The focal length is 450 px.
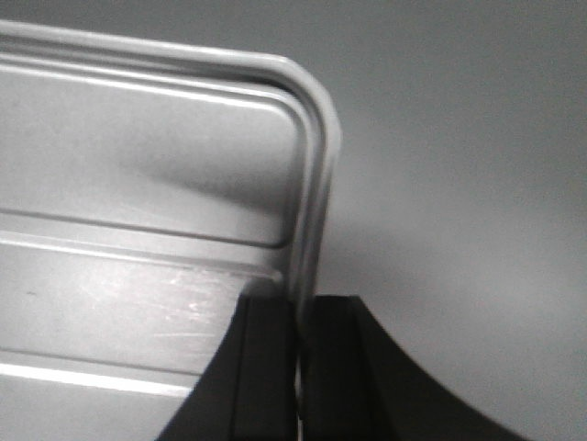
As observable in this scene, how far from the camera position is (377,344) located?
0.090 m

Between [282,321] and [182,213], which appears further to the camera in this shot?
[182,213]

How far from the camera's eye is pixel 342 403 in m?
0.079

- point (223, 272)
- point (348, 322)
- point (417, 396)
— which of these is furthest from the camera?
point (223, 272)

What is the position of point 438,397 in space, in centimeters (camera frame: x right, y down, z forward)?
(2.3, 3.1, 7.2)

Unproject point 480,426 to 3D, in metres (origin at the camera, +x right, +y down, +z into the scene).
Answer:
(0.027, 0.032, 0.064)

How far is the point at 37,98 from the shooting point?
12.1 centimetres

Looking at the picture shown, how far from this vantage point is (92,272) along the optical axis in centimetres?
13.9

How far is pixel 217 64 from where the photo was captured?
0.113 metres

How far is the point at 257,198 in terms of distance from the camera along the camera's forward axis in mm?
135

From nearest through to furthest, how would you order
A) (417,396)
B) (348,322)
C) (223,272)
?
(417,396), (348,322), (223,272)

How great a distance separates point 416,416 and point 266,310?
0.145 ft

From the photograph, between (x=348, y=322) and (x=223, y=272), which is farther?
(x=223, y=272)

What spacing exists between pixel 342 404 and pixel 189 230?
0.075 m

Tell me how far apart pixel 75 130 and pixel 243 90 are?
0.179ft

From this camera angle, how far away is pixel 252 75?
0.114 metres

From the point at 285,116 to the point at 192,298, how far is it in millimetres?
62

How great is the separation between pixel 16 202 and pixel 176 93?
0.060 m

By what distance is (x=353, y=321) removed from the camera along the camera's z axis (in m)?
0.099

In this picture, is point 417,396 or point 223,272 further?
point 223,272

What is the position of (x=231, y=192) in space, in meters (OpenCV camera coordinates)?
(-0.019, -0.004, 0.141)

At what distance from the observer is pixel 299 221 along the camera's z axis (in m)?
0.127
